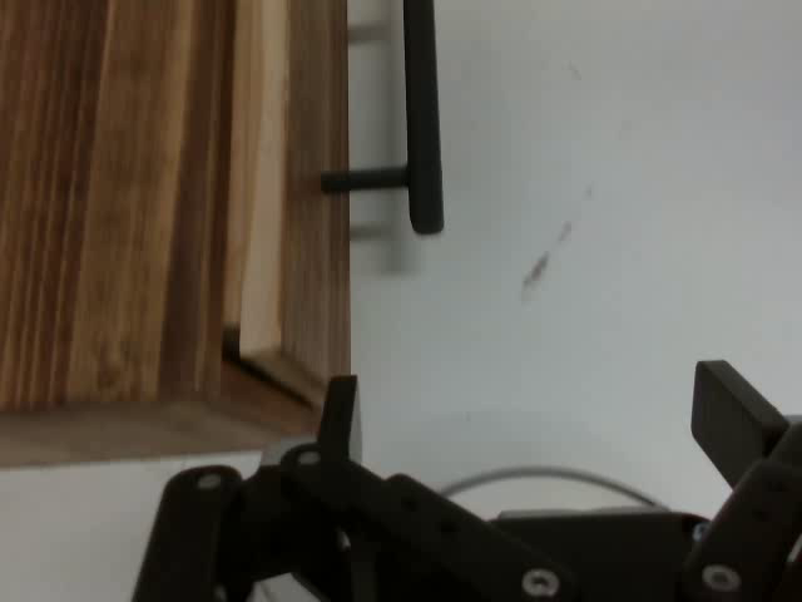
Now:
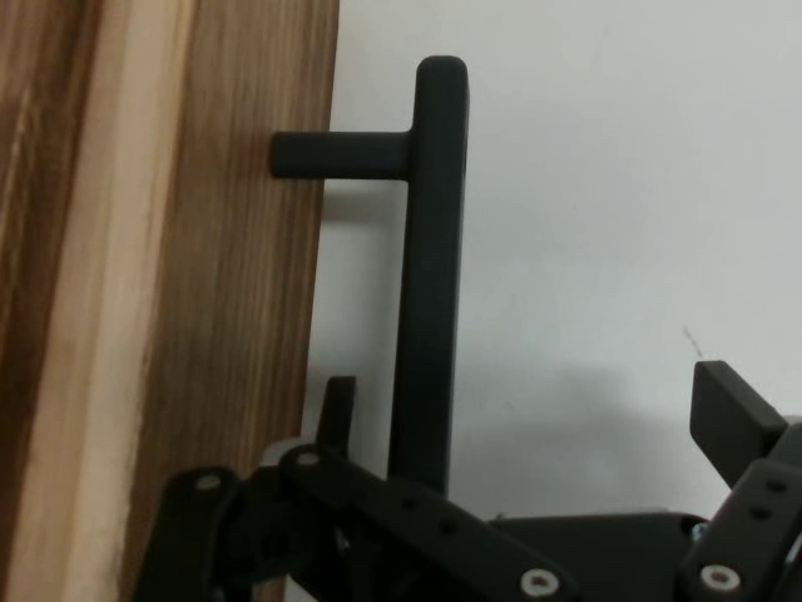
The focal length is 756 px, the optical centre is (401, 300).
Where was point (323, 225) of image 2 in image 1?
[350, 47]
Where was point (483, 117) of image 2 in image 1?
out of view
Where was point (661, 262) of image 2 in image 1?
[547, 40]
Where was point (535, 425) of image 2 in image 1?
[485, 131]
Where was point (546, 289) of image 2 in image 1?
[485, 62]
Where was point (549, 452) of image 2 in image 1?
[494, 142]
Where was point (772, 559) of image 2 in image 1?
on the gripper
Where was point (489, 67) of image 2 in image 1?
out of view
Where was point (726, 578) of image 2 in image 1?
on the gripper
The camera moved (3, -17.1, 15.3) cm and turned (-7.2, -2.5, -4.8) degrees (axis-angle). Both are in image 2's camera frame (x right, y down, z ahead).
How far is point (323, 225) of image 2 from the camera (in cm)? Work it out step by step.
Match in image 1: (350, 47)
Lens distortion: small
Corrected for the turn = (350, 47) rotated by (7.2, 2.5, 4.8) degrees = (408, -66)
Disparity in y = -66 − 225 = -291 px
Pixels from centre = -66 − 300 = -366 px
Depth = (focal length × move down − pixels from centre × move ahead) / disparity = (756 × (-17.1) − (-366) × 15.3) / (-291) = (-12927.6 − (-5599.8)) / (-291) = -7327.8 / (-291) = 25.2 cm
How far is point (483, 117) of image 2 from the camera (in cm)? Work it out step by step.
Match in image 1: out of view, so can't triangulate
Depth ≈ 25.6 cm
